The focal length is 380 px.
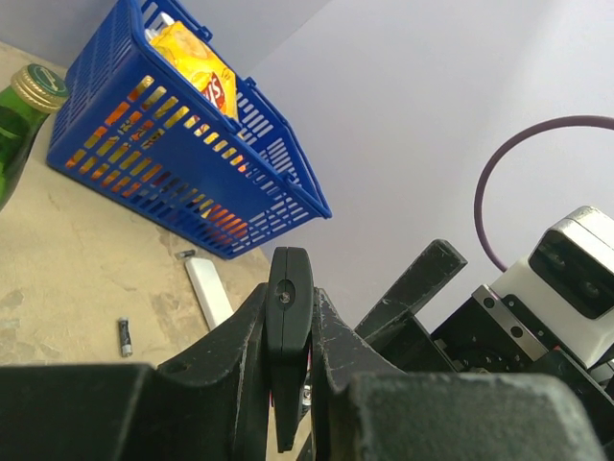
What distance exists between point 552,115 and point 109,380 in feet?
2.76

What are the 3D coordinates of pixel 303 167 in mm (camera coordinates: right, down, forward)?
(-18, -126, 716)

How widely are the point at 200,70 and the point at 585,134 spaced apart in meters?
0.68

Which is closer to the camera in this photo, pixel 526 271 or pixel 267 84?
pixel 526 271

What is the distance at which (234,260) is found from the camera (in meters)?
0.71

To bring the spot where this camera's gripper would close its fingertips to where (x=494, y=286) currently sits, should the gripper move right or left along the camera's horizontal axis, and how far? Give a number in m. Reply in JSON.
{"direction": "right", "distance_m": 0.114}

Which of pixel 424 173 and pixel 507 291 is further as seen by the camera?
pixel 424 173

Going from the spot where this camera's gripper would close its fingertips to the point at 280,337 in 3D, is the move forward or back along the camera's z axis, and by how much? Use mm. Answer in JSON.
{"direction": "back", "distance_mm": 46}

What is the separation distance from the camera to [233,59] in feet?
2.62

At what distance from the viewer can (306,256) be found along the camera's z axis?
0.12m

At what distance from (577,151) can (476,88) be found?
218 mm

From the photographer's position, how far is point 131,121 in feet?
1.42

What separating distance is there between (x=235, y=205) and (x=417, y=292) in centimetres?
40.6

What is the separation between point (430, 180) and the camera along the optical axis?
2.503 feet

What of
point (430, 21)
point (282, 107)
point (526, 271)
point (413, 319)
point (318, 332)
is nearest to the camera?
point (318, 332)

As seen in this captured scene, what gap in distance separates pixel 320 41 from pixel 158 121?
0.53 metres

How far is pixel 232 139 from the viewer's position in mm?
462

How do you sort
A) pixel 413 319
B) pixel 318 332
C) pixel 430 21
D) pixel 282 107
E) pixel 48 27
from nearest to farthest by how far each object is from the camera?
pixel 318 332 → pixel 413 319 → pixel 48 27 → pixel 430 21 → pixel 282 107

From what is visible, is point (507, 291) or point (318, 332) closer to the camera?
point (318, 332)

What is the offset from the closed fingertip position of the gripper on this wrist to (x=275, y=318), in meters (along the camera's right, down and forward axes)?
(-0.002, -0.001, -0.043)

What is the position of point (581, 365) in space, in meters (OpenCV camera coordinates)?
(0.135, 0.066, 0.185)

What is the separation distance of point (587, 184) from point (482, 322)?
63.2 cm

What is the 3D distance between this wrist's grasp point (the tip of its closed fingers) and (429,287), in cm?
9.6

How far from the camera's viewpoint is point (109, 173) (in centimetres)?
47.0

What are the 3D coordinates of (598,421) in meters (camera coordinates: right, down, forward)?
(0.129, 0.085, 0.167)

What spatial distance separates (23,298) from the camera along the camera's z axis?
1.099 feet

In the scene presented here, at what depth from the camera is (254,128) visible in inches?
30.20
